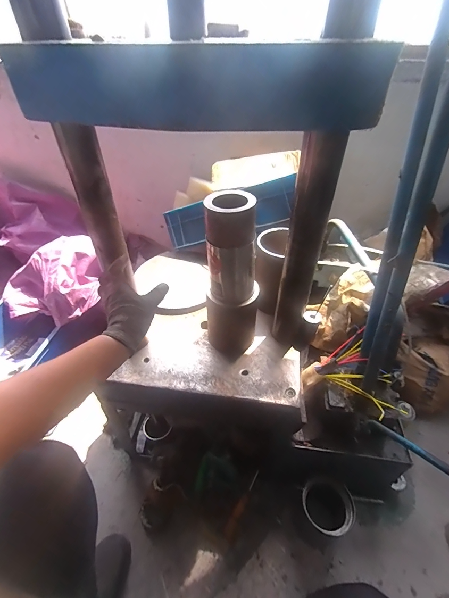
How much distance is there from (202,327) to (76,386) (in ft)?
1.131

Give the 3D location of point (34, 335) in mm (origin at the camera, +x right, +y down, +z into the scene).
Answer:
(-706, 137, 1100)

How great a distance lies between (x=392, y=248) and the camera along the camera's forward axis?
1.694 ft

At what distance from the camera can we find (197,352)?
2.236 feet

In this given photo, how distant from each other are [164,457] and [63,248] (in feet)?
2.209

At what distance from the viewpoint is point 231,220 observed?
19.82 inches

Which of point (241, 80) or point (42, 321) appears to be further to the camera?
point (42, 321)

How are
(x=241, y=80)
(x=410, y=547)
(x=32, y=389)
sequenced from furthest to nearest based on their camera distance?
(x=410, y=547)
(x=32, y=389)
(x=241, y=80)

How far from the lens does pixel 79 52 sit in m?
0.351

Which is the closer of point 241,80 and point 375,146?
point 241,80

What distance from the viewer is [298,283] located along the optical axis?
599 millimetres

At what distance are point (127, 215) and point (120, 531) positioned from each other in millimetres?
1043

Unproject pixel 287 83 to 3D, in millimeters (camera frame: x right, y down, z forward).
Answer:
(73, -249, 342)

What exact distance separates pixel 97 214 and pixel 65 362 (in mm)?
278

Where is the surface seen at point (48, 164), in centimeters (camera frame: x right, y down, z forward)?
(-68.2, -52.2, 114.7)

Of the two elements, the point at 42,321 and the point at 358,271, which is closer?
the point at 358,271

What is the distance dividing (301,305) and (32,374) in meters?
0.495

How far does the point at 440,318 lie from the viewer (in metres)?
0.976

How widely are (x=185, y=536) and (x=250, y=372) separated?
1.655ft

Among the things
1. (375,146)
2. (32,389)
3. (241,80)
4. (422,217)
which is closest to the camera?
(241,80)

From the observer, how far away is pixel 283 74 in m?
0.335

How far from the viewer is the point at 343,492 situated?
0.720 meters

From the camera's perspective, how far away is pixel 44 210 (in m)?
1.099
